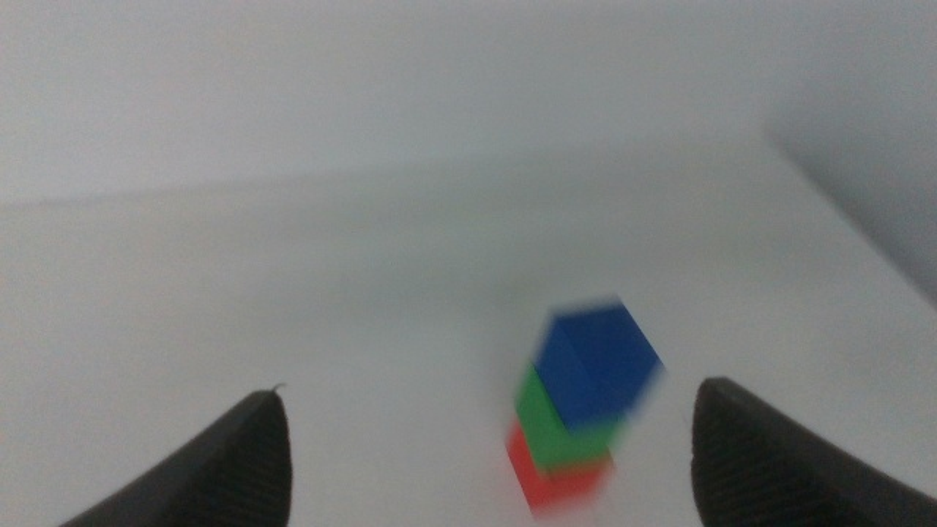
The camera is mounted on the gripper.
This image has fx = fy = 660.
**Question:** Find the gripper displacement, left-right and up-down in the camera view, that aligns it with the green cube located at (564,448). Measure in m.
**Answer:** The in-plane displacement between the gripper axis and the green cube located at (564,448) amounts to 0.055 m right and 0.187 m down.

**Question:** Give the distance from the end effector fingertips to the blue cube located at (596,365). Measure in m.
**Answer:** Right now, the blue cube located at (596,365) is 0.267 m from the gripper tips.

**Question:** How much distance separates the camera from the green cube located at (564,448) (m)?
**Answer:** The green cube located at (564,448) is at a depth of 0.410 m.

